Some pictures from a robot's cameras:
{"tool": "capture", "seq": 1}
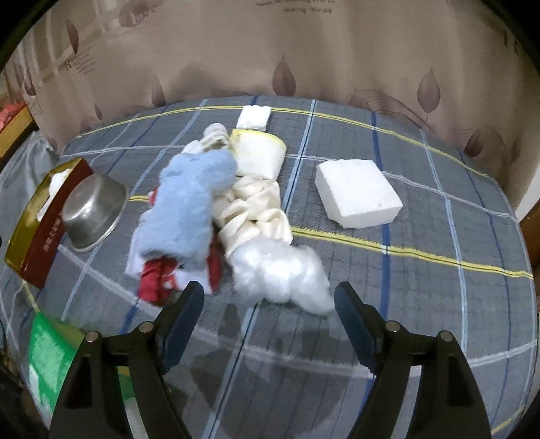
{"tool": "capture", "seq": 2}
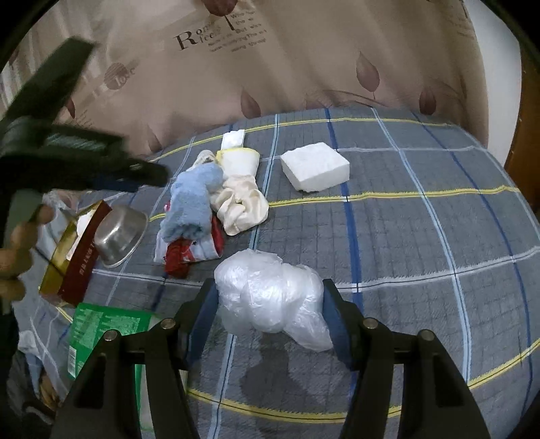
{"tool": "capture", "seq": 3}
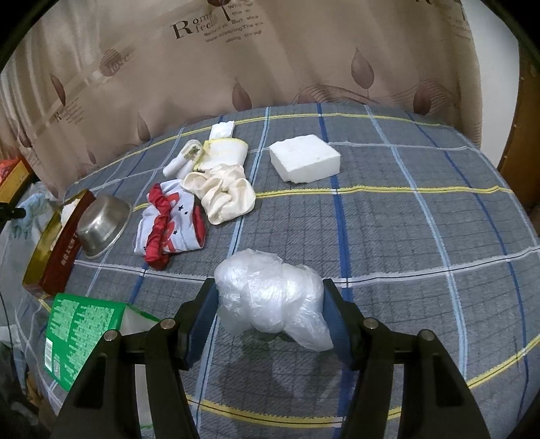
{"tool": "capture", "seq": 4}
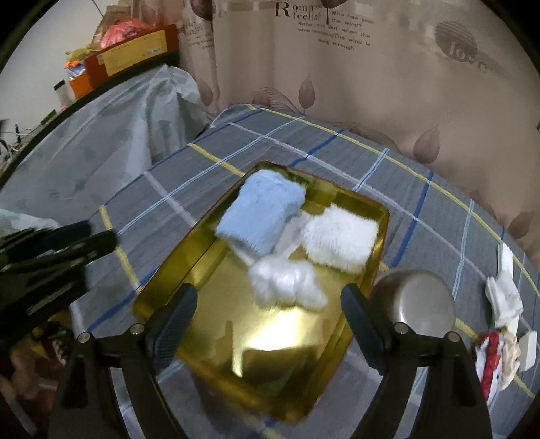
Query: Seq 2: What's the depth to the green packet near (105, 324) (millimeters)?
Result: roughly 123 millimetres
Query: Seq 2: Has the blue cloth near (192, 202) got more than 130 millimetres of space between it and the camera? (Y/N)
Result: Y
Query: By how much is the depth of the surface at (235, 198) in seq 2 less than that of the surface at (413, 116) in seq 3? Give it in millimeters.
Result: 90 millimetres
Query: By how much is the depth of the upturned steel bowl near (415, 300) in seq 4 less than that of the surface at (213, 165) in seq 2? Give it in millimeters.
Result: 95 millimetres
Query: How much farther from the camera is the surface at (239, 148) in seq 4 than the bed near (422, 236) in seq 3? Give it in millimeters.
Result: 202 millimetres
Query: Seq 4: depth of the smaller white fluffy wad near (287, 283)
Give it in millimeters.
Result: roughly 175 millimetres
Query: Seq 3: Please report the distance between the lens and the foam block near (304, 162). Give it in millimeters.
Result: roughly 224 millimetres
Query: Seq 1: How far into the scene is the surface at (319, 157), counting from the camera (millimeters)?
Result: roughly 246 millimetres
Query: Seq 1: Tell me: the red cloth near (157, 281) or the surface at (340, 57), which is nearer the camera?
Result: the red cloth near (157, 281)
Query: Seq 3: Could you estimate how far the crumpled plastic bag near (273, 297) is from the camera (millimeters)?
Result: roughly 97 millimetres
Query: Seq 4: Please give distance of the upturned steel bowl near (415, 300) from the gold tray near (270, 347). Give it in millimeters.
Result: roughly 146 millimetres
